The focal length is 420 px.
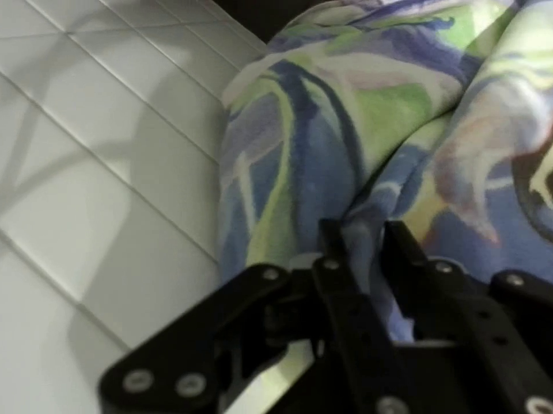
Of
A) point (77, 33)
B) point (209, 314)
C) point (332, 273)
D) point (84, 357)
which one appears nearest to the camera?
point (209, 314)

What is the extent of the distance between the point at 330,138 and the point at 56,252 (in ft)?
0.47

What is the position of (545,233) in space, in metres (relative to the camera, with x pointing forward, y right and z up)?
(0.158, 0.103, -0.010)

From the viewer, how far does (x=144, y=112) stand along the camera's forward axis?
316mm

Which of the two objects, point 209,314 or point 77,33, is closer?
point 209,314

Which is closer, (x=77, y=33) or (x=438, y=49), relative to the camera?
(x=438, y=49)

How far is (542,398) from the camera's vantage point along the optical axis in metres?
0.07

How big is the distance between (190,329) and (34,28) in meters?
0.32

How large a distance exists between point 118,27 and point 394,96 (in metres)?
0.29

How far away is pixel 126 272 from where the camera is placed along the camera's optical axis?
0.22 m

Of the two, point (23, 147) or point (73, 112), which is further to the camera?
point (73, 112)

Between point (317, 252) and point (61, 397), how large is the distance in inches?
4.63

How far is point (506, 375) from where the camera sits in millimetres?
75

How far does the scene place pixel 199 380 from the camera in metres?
0.08

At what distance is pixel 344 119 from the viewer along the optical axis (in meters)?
0.19

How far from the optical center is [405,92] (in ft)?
0.64

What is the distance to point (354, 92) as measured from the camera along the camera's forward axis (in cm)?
19.4

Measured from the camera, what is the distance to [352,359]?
0.261 ft

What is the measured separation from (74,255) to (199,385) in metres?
0.15

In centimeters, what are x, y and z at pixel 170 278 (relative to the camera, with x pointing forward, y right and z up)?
(23.3, -5.8, -3.9)

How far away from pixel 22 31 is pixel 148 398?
0.32 meters

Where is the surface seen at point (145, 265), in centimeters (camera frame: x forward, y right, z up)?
(23.0, -7.0, -3.2)

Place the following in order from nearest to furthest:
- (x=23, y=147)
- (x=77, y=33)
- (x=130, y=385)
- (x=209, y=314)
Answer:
1. (x=130, y=385)
2. (x=209, y=314)
3. (x=23, y=147)
4. (x=77, y=33)
